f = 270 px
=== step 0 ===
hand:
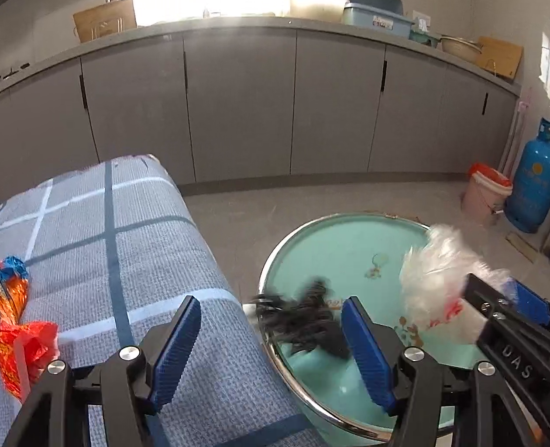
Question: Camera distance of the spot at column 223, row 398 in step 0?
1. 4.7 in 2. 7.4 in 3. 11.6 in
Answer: 1

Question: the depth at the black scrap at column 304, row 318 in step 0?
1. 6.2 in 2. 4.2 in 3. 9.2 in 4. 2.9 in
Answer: 1

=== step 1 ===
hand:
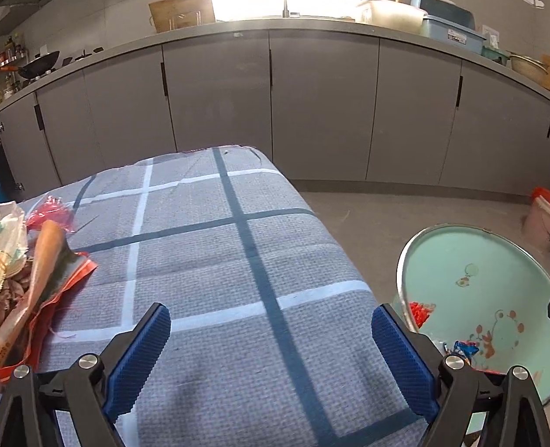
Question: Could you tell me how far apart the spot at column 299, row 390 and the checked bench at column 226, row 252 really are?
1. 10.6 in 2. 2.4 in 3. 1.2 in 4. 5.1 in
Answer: 4

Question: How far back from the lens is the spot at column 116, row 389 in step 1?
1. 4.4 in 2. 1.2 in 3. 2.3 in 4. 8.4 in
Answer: 3

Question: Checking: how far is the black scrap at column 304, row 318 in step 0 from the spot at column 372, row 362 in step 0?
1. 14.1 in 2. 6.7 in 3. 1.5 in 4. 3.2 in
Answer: 4

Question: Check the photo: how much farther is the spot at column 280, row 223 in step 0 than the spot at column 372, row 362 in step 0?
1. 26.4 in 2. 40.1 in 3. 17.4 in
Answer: 2

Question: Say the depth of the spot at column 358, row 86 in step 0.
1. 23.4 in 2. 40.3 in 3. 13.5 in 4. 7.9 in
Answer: 2

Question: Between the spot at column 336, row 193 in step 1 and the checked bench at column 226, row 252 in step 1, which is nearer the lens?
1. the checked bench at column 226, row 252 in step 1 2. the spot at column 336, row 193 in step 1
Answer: 1

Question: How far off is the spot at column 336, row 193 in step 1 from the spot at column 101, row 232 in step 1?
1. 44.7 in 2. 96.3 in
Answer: 1

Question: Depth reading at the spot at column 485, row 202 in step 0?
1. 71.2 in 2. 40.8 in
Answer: 2

